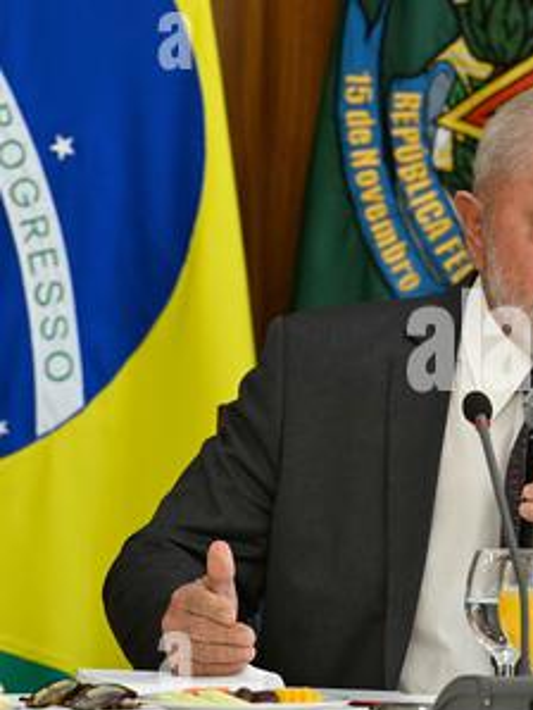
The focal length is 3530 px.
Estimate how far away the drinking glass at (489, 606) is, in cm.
431.6
